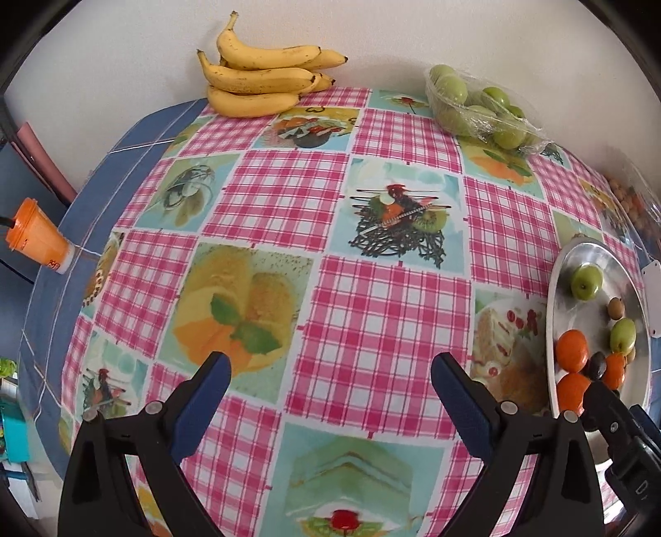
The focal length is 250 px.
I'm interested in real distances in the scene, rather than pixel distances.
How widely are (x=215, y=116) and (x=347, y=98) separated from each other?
0.723ft

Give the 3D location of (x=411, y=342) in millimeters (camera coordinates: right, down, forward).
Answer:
(58, 42, 172)

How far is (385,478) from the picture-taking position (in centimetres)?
13.3

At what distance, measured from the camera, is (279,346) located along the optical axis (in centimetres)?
17.7

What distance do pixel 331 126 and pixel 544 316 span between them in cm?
31.6

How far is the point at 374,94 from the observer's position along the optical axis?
31.4 cm

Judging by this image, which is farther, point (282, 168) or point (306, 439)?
point (282, 168)

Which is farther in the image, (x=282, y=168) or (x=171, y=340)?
(x=282, y=168)

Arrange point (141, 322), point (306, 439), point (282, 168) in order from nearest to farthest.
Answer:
point (306, 439), point (141, 322), point (282, 168)

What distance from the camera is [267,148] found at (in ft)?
0.87

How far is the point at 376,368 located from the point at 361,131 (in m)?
0.26

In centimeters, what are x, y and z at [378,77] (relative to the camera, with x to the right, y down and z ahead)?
(8.0, -33.4, 30.6)

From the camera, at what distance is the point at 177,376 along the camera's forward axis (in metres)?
0.17

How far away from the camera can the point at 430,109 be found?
293 mm

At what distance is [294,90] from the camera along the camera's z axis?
0.885 ft

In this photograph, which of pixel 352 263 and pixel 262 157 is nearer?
pixel 352 263

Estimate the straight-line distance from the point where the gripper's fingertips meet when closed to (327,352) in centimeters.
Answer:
4.5

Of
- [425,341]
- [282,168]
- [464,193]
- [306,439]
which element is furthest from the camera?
[282,168]

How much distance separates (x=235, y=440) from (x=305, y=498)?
0.07m

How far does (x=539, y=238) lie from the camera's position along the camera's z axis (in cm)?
19.5

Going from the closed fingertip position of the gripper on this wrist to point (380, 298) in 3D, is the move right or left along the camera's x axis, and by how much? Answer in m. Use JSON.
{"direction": "right", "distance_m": 0.038}

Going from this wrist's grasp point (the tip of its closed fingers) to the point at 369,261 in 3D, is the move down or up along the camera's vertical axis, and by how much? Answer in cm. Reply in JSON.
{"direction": "up", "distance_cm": 5.3}

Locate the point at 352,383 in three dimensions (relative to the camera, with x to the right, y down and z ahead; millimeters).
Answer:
(16, 68, 164)

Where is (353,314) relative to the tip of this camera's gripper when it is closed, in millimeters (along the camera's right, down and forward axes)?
(18, -12, 52)

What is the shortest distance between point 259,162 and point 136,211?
180 millimetres

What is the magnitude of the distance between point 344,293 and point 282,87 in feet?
0.96

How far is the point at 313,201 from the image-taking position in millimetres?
226
